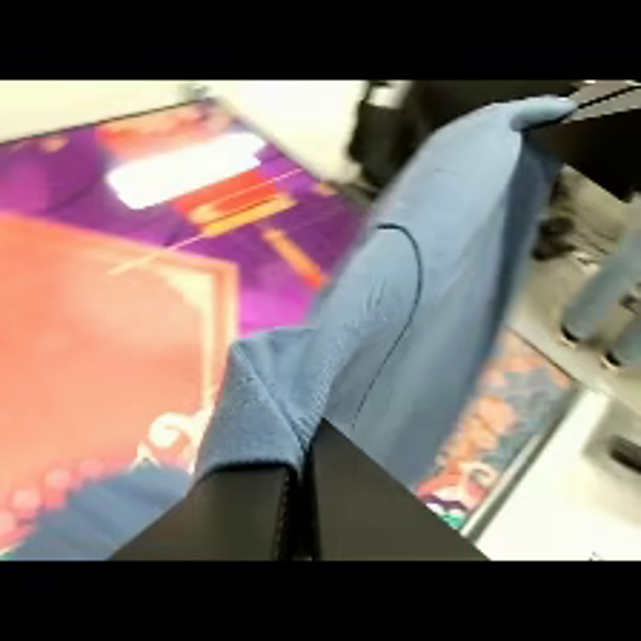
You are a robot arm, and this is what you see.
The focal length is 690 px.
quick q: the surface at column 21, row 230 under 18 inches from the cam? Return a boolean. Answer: false
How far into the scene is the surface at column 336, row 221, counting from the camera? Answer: The camera is 46.9 inches from the surface at column 336, row 221.
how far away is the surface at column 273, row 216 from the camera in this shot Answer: Somewhere near 44.9 inches.
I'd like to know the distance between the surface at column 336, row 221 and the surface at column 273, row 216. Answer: About 4.7 inches.
